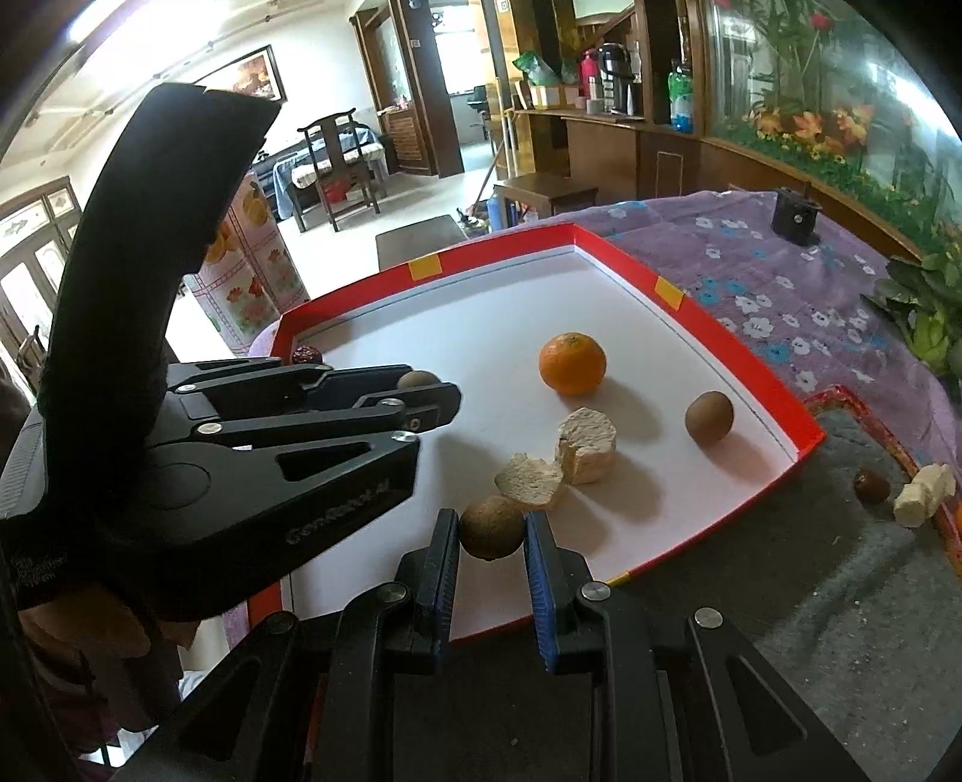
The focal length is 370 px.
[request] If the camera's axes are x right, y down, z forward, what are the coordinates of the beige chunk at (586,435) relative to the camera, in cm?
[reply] (4.2, 0.3, 14.9)
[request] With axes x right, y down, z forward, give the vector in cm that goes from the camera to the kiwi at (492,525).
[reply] (0.2, 2.9, 10.9)
